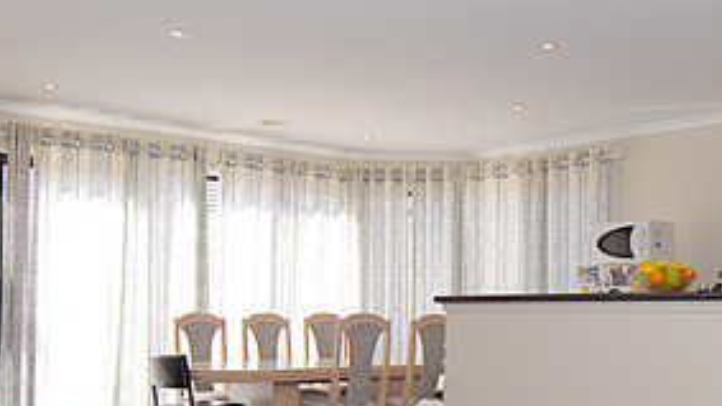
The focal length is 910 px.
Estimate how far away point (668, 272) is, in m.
3.891
